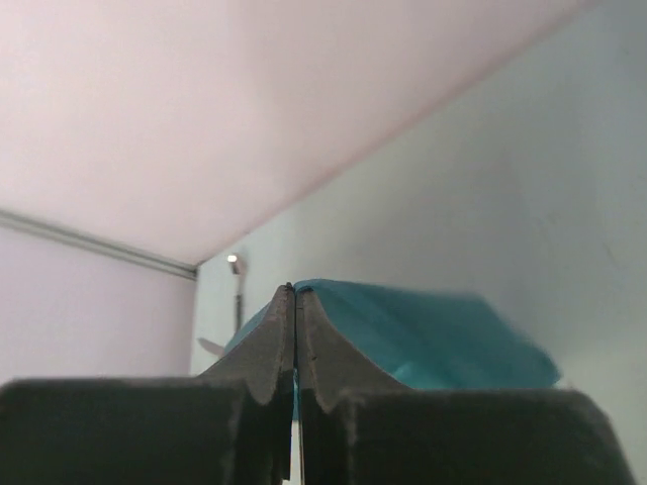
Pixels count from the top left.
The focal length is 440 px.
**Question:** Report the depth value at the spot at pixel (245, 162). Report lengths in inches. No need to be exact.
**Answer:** 31 inches.

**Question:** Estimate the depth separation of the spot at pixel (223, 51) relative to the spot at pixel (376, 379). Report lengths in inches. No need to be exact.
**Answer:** 20 inches.

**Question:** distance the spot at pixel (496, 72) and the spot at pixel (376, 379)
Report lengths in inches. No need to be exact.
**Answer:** 26 inches.

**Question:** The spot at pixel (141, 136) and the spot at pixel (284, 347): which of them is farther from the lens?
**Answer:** The spot at pixel (141, 136).

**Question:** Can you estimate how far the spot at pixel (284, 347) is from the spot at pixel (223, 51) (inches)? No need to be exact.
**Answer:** 23 inches.

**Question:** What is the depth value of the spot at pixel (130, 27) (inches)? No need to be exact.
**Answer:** 22 inches.

